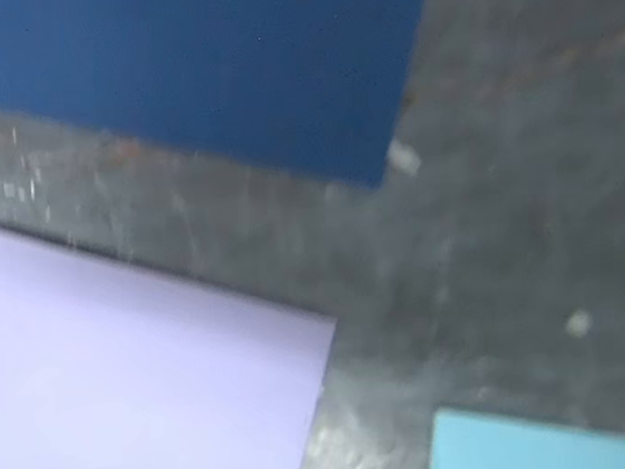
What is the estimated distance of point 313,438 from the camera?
6.75 inches

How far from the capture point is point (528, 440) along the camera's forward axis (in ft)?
0.570

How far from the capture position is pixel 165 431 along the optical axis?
16.9cm

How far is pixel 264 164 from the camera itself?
0.523ft

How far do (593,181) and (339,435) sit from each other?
0.079 metres

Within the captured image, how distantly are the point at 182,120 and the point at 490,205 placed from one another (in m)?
0.073

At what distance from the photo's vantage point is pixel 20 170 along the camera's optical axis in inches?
6.08

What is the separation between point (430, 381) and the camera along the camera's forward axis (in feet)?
0.560

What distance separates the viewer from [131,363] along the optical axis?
16.5cm

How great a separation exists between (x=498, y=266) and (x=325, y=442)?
2.26 inches

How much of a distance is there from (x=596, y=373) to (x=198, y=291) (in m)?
0.090

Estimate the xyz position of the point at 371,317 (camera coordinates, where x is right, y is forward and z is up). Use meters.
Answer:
(0.012, 0.167, -0.019)

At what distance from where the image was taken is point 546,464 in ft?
0.573

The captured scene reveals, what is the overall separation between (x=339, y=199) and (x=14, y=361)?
99 millimetres

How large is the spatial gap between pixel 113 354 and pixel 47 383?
0.022m

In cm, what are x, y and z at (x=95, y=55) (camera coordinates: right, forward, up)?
(-5.5, 15.1, 4.4)

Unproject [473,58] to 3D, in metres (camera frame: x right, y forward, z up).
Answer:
(0.033, 0.159, 0.038)

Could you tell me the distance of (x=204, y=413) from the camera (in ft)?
0.554
